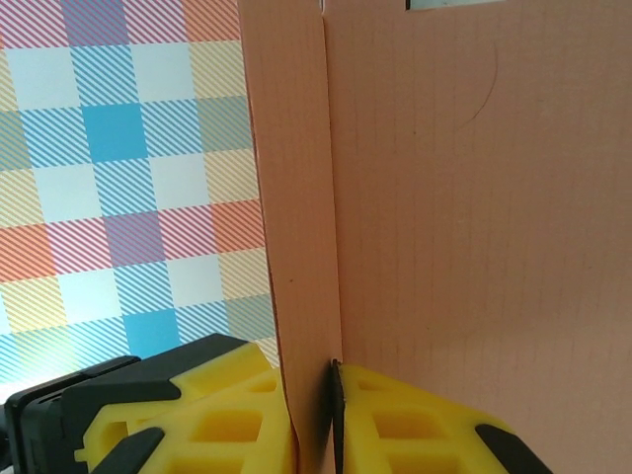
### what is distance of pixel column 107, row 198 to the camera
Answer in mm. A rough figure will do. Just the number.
628

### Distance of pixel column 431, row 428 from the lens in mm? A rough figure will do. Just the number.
67

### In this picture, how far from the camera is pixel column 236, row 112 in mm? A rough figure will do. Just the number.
649

